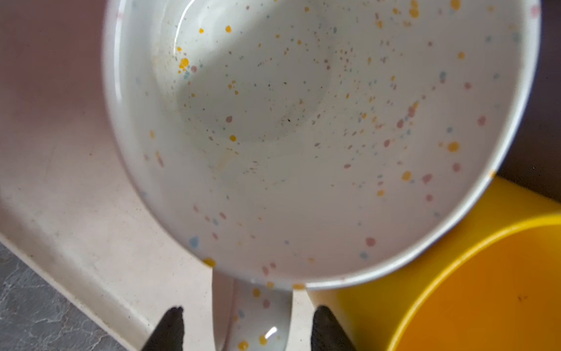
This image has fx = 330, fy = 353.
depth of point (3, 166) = 13.5 centimetres
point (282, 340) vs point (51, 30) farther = point (51, 30)
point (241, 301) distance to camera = 8.9 centimetres
